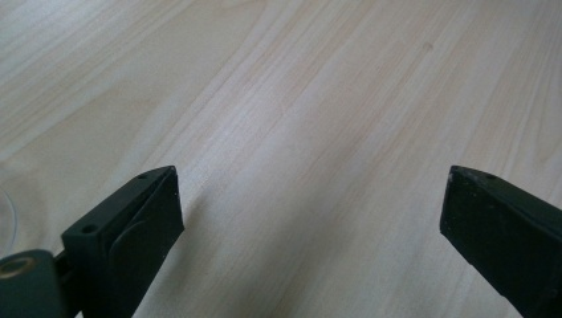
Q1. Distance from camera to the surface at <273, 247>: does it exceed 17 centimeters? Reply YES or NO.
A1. NO

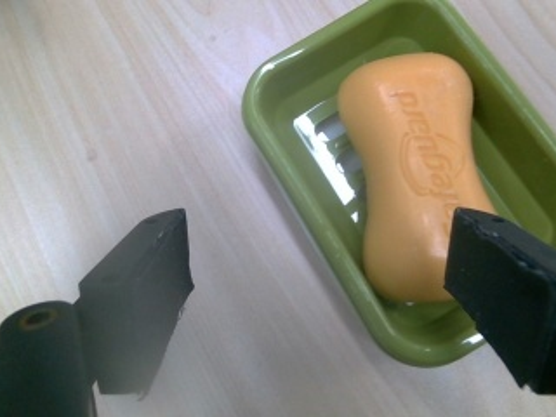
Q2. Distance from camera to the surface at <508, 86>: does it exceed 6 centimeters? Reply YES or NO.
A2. YES

